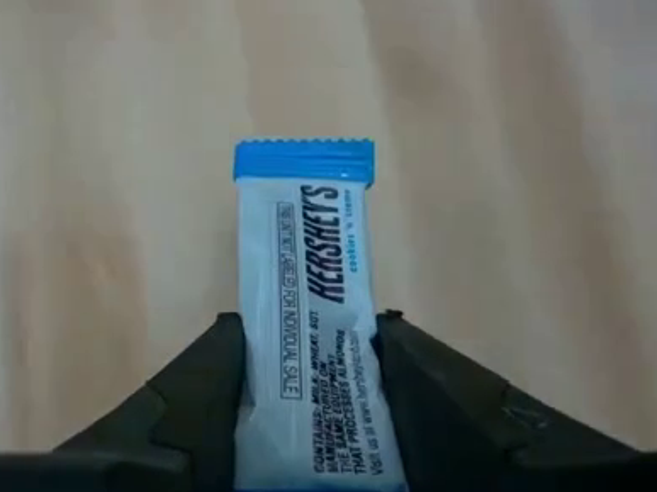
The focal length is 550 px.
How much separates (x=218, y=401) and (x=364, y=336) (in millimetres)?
33

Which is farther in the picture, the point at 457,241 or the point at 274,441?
the point at 457,241

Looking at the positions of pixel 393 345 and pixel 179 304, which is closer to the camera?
pixel 393 345

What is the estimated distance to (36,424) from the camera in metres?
0.140

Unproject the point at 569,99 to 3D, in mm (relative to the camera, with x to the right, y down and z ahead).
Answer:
(83, -51, 202)

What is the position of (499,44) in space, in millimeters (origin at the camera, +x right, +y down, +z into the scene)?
(59, -71, 201)

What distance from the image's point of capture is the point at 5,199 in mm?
151

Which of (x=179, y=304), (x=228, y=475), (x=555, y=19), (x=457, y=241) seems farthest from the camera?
(x=555, y=19)

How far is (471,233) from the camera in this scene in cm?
18.3

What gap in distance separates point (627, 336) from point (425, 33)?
0.394 ft

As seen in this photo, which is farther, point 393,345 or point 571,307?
point 571,307

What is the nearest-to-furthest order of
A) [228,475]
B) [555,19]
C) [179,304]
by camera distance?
[228,475] < [179,304] < [555,19]

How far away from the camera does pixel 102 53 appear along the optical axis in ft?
0.547

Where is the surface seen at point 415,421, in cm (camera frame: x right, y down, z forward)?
(1.3, 2.7, 8.7)

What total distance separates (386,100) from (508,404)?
13.3 centimetres

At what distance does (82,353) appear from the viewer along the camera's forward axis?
0.147 meters

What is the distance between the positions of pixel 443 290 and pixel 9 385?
0.130 meters

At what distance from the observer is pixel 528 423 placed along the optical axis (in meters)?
0.068

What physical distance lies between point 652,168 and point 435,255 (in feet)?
0.288

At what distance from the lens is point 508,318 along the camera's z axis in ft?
0.589

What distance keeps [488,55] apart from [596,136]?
47mm

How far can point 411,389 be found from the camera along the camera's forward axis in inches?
3.45

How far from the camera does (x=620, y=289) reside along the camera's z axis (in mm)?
191
